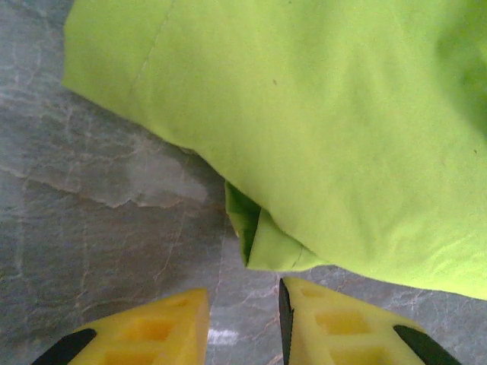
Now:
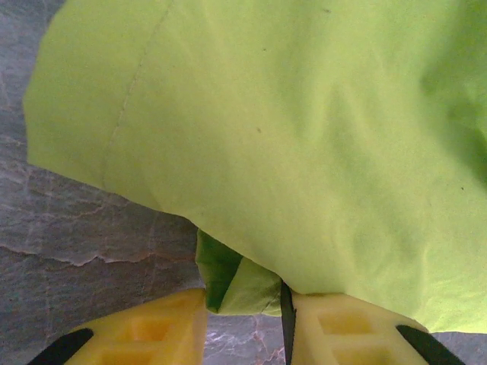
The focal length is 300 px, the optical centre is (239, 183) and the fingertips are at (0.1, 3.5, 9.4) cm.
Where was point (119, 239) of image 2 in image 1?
[151, 184]
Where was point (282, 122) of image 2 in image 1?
[300, 76]
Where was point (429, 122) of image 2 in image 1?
[444, 85]
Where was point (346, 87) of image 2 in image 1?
[366, 44]
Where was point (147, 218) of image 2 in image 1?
[177, 166]
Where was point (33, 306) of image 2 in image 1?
[72, 243]
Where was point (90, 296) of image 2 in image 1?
[124, 238]
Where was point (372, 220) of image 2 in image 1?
[386, 177]
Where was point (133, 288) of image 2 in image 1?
[163, 233]
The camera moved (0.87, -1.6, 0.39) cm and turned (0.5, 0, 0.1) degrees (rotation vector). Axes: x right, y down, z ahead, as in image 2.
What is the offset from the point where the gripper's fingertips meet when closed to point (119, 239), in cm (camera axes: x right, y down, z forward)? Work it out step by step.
Match in image 1: (151, 184)
Lens distortion: small
Without the rotation = (151, 184) rotated by (-0.5, 0, -0.1) degrees = (151, 187)
Parallax in y = 187 − 239 = -52 px
Pixels from centre = 187 − 183 = 4 px
Depth = (focal length × move down − pixels from centre × move ahead) ÷ parallax = (300 × (-1.6) − 4 × 0.39) ÷ (-52) = (-480 − 1.56) ÷ (-52) = -481.56 ÷ (-52) = 9.3 cm
Right of the camera = (x − centre x) × depth ÷ focal length = (119 − 239) × 9.3 ÷ 300 = -3.7 cm
Down from the camera = (y − centre y) × depth ÷ focal length = (239 − 183) × 9.3 ÷ 300 = 1.7 cm
From the fingertips = (right, down, depth) − fingertips = (-3.7, 1.7, 9.3) − (0.1, 3.5, 9.4) = (-3.8, -1.8, -0.1) cm
Between the fingers? maybe
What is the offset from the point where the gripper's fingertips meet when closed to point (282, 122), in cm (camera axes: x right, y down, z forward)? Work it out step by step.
Match in image 1: (300, 76)
Lens distortion: small
Without the rotation = (300, 76) rotated by (-0.5, 0, -0.1) degrees = (300, 79)
Parallax in y = 79 − 122 = -43 px
Pixels from centre = 79 − 183 = -104 px
Depth = (focal length × move down − pixels from centre × move ahead) ÷ parallax = (300 × (-1.6) − (-104) × 0.39) ÷ (-43) = (-480 − (-40.56)) ÷ (-43) = -439.44 ÷ (-43) = 10.2 cm
Right of the camera = (x − centre x) × depth ÷ focal length = (282 − 239) × 10.2 ÷ 300 = 1.5 cm
Down from the camera = (y − centre y) × depth ÷ focal length = (122 − 183) × 10.2 ÷ 300 = -2.1 cm
From the fingertips = (right, down, depth) − fingertips = (1.5, -2.1, 10.2) − (0.1, 3.5, 9.4) = (1.4, -5.6, 0.8) cm
Between the fingers? no
